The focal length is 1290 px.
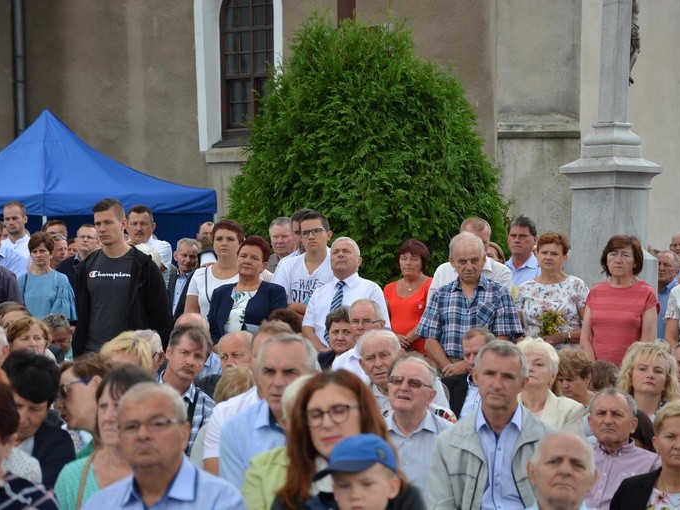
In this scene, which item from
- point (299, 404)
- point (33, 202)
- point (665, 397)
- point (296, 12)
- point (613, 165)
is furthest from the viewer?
point (296, 12)

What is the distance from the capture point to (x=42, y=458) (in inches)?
255

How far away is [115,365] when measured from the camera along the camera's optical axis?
7012 millimetres

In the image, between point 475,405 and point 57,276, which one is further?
point 57,276

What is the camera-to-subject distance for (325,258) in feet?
36.1

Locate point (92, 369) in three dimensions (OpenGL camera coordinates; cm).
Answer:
(-134, -62, -698)

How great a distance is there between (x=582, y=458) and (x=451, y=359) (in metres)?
4.20

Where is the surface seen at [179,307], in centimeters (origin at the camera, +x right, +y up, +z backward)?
(-142, -46, -1139)

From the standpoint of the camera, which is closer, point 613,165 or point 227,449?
point 227,449

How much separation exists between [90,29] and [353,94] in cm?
1250

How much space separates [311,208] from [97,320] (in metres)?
2.78

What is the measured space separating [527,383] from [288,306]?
3336mm

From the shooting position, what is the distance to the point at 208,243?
14.7m

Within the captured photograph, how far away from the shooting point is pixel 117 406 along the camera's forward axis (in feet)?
17.7

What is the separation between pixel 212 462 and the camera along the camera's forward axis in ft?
22.1

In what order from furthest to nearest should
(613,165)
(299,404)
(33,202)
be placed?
(33,202)
(613,165)
(299,404)

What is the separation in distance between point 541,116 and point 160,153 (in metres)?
7.36

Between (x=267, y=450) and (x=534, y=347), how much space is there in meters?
2.79

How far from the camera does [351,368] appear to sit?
877cm

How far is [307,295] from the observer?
10986mm

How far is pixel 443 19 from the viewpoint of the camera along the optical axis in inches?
779

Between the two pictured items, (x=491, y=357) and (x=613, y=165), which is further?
(x=613, y=165)

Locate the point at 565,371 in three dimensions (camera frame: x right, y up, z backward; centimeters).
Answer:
(151, -78, -860)
